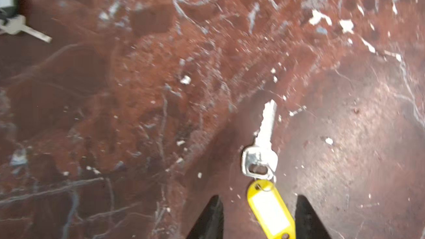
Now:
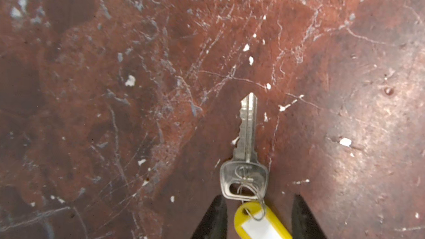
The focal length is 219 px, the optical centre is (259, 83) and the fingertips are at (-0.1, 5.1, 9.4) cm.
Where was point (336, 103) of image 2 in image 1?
[325, 115]
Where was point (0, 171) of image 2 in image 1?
[42, 139]
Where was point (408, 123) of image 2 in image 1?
[366, 132]
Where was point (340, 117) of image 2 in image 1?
[327, 124]
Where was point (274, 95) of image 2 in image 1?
[287, 104]
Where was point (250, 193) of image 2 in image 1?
[263, 172]
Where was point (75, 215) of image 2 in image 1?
[106, 185]
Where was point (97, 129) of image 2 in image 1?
[149, 113]
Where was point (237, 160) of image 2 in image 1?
[257, 146]
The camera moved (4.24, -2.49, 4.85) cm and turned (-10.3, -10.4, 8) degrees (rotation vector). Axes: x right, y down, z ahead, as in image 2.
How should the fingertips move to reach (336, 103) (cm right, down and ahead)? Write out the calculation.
In image 1: (325, 115)
Lens distortion: small
With the camera's turn undone = (325, 115) rotated by (10.3, 10.4, -8) degrees = (372, 63)
Parallax in y = 63 - 103 = -40 px
Pixels from centre = 63 - 83 = -20 px
Depth = (focal length * move down - pixels from centre * move ahead) / parallax = (219 * (-2.49) - (-20) * 4.85) / (-40) = (-545.31 - (-97)) / (-40) = -448.31 / (-40) = 11.2 cm
Right of the camera = (x - centre x) * depth / focal length = (336 - 259) * 11.2 / 219 = 3.9 cm
Down from the camera = (y - centre y) * depth / focal length = (103 - 83) * 11.2 / 219 = 1.0 cm
Offset = (right, down, depth) - fingertips = (3.9, 1.0, 11.2) - (-0.1, 5.1, 9.4) = (4.0, -4.1, 1.8) cm
Between the fingers? no
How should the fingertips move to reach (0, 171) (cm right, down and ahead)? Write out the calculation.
In image 1: (42, 139)
Lens distortion: small
With the camera's turn undone = (42, 139) rotated by (10.3, 10.4, -8) degrees = (120, 116)
Parallax in x = 120 - 0 = 120 px
Pixels from centre = 120 - 259 = -139 px
Depth = (focal length * move right - pixels from centre * move ahead) / parallax = (219 * 4.24 - (-139) * 4.85) / 120 = (928.56 - (-674.15)) / 120 = 1602.71 / 120 = 13.4 cm
Right of the camera ≈ -15.9 cm
Down from the camera ≈ 5.0 cm
Offset = (right, down, depth) - fingertips = (-15.9, 5.0, 13.4) - (-0.1, 5.1, 9.4) = (-15.8, -0.1, 4.0) cm
Between the fingers? no
